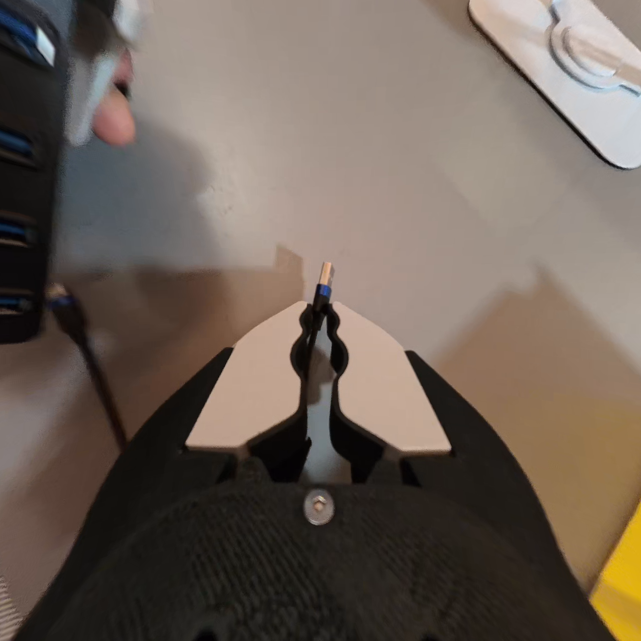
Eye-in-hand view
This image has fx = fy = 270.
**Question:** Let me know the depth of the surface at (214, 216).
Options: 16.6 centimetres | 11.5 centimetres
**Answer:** 16.6 centimetres

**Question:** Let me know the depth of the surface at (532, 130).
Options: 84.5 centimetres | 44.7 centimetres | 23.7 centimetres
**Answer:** 23.7 centimetres

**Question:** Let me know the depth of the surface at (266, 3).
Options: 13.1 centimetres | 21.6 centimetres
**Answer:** 21.6 centimetres

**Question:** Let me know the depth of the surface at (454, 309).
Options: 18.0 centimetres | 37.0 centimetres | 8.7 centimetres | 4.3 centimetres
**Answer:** 18.0 centimetres

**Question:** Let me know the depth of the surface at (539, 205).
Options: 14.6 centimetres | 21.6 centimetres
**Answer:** 21.6 centimetres

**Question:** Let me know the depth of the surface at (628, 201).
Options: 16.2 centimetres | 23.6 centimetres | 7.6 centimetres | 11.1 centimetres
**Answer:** 23.6 centimetres

